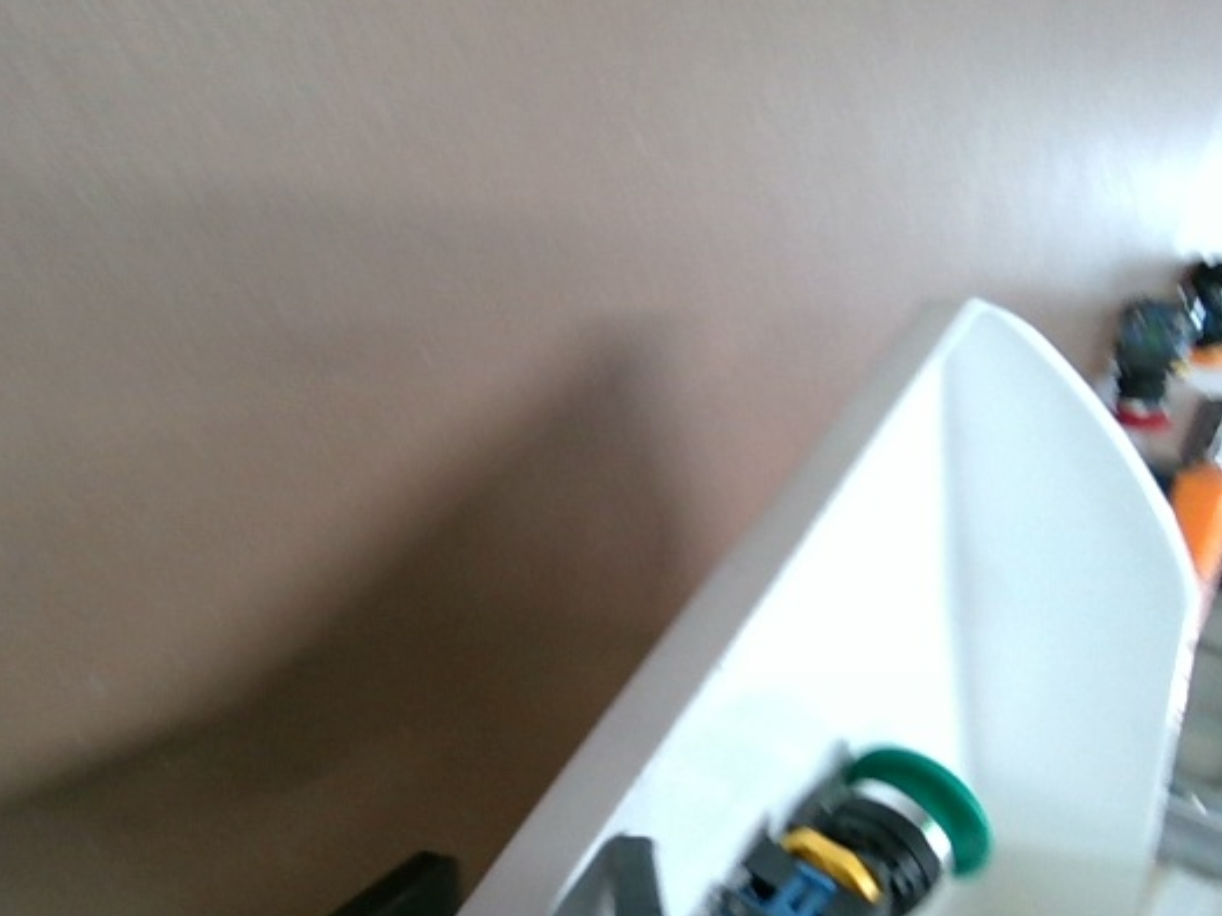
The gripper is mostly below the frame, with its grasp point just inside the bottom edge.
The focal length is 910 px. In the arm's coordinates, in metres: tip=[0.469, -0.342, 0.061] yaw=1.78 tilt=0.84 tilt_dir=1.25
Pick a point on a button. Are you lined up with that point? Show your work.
Button: at (882, 835)
Going straight down, the gripper lands at: (324, 713)
Offset right in the image ≈ 0.087 m
Offset up in the image ≈ -0.032 m
Image right, in the arm's axes = (cos(yaw), sin(yaw)) = (cos(1.78), sin(1.78)) = (-0.208, 0.978)
Image up, in the arm's axes = (-sin(yaw), cos(yaw)) = (-0.978, -0.208)
Move = offset right * image right + offset up * image up = 0.087 * (-0.208, 0.978) + (-0.032) * (-0.978, -0.208) = (0.013, 0.092) m
Goal = tip + move = (0.469, -0.342) + (0.013, 0.092) = (0.482, -0.250) m
Length of the move = sqrt(0.013^2 + 0.092^2) = 0.093 m
Lined up (within 0.02 m)? 0.093 >= 0.02, so no
